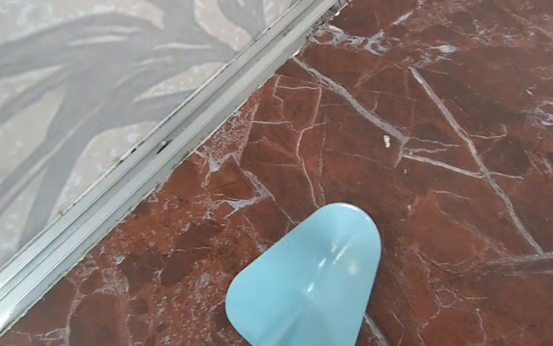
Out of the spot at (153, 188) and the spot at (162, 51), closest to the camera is the spot at (153, 188).
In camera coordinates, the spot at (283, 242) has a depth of 0.23 meters.
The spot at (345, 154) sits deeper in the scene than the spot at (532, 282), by 0.05 meters.
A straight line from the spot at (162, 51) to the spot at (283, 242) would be 0.18 meters long.
